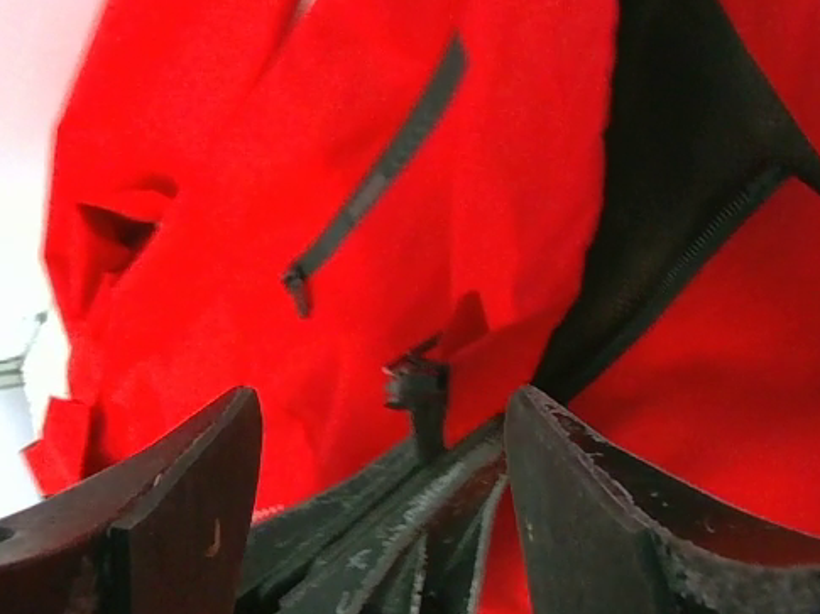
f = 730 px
(1) How far forward of the tool tip is the slider @ (418, 384), along the tool axis, in inches? Just the number.
Solution: 0.2
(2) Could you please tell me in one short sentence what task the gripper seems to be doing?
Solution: It seems to be working a zipper on a red garment.
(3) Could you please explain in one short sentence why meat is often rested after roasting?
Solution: Resting helps the meat keep its juices when it is sliced.
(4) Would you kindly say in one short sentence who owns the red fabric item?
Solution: I can't tell who owns it from the photo.
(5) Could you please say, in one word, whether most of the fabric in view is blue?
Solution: No
